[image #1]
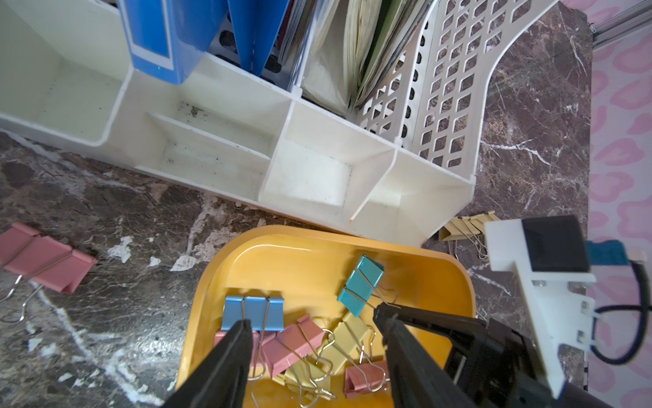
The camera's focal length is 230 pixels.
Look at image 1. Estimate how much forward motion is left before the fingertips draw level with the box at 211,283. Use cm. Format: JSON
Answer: {"value_cm": 4.8}
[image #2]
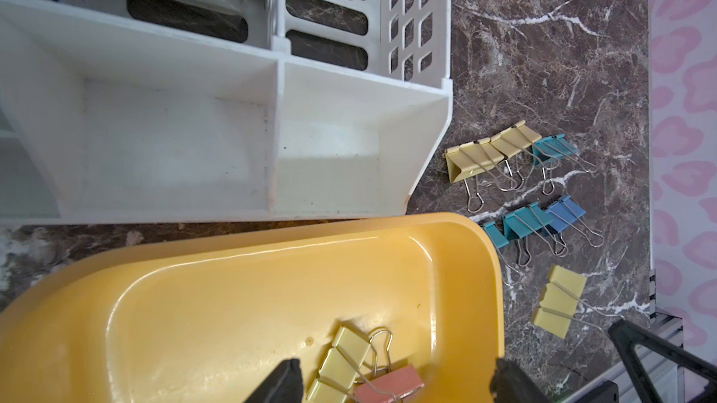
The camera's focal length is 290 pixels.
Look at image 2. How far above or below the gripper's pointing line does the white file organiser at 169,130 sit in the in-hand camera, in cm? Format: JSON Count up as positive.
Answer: {"up_cm": 5.5}
